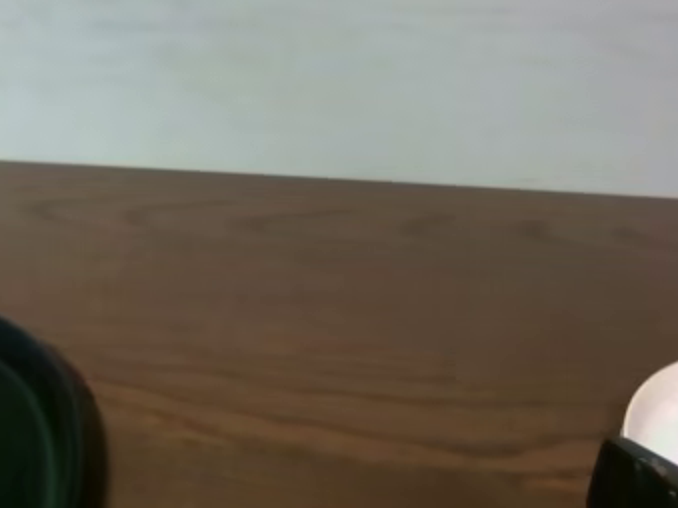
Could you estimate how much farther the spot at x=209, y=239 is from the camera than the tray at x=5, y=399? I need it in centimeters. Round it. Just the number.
18
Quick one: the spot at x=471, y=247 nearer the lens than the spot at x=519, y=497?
No.
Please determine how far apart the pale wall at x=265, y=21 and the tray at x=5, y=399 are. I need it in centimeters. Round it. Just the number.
38
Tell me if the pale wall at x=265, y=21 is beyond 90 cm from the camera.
No.
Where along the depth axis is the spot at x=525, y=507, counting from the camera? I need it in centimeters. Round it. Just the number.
30
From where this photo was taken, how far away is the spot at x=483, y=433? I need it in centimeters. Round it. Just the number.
34
